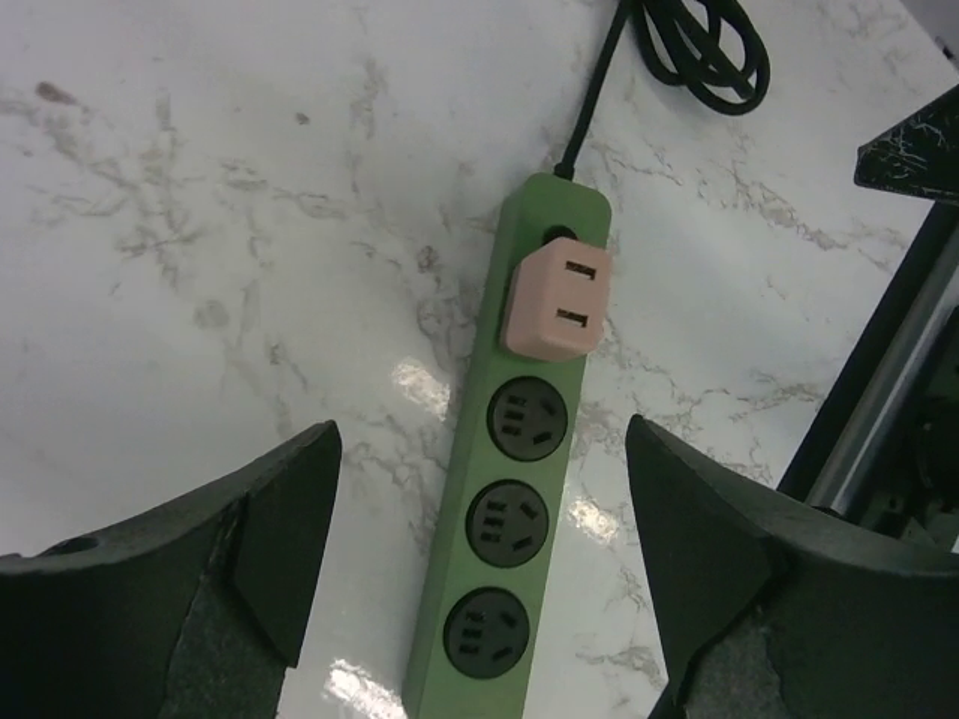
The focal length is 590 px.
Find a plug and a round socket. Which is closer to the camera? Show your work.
Plug: at (558, 300), depth ≈ 21.1 cm
Round socket: at (487, 625), depth ≈ 23.9 cm
Compare the depths: 21.1 < 23.9
Closer: plug
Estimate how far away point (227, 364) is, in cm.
24.6
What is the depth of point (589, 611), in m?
0.287
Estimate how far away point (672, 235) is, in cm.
31.8
